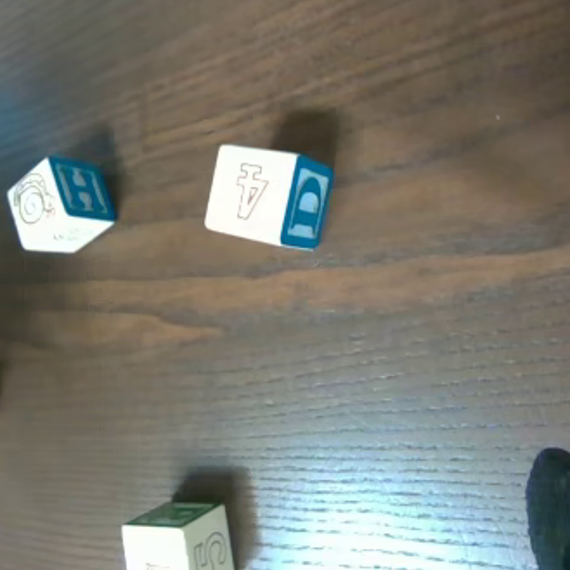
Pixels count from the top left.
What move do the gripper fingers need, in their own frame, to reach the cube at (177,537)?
left: 1.0 inches, then down: 3.6 inches, then forward: 2.9 inches

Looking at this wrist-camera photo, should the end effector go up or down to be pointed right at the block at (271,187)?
up

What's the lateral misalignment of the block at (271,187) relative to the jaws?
right: 0.3 inches

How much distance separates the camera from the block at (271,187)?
7.1 inches

